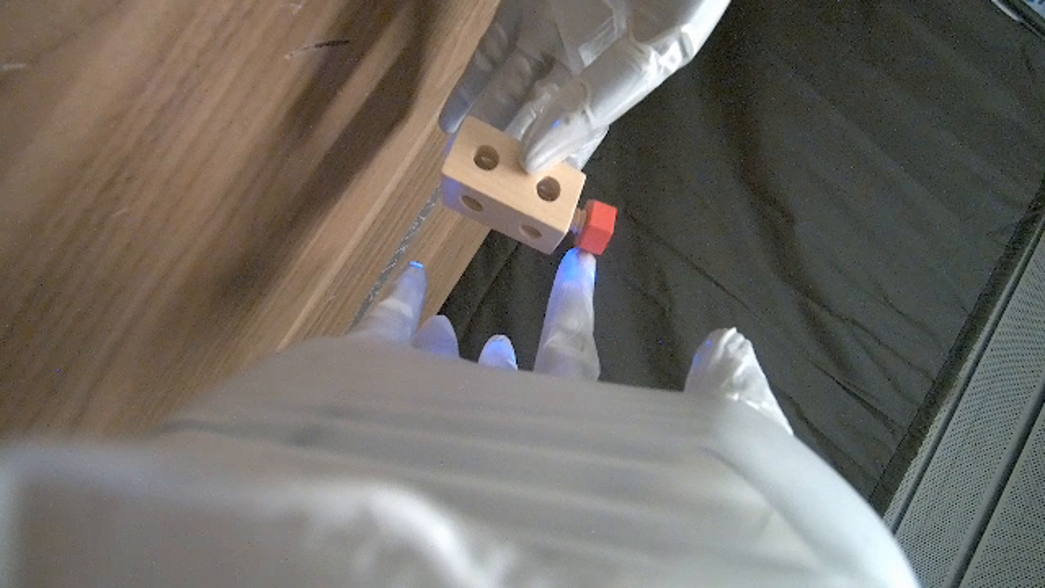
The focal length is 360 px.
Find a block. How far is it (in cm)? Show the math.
Pixel: (510, 185)
Edge pixels: (447, 155), (572, 219)
Size in the image = sqrt((572 - 447)**2 + (219 - 155)**2) = 140 px
Physical size ~ 6.1 cm
Depth = focal length * physical size / size in the image = 360 * 6.1 / 140 = 15.7 cm
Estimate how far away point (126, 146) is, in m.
0.134
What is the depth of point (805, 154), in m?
0.660
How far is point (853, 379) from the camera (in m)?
0.640
